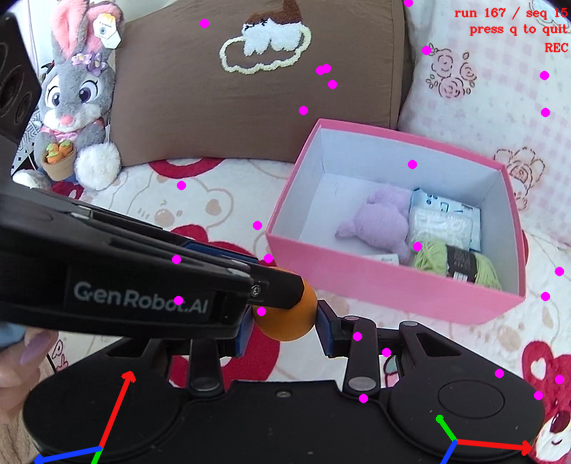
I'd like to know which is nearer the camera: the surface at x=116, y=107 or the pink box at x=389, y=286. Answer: the pink box at x=389, y=286
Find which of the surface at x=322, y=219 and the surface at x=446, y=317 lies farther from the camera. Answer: the surface at x=322, y=219
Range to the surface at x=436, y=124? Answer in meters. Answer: approximately 0.306 meters
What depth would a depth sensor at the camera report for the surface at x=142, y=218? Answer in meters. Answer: approximately 0.448 meters
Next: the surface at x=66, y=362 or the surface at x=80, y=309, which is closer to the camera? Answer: the surface at x=80, y=309
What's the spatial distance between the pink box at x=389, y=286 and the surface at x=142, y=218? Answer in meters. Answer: approximately 0.427 meters
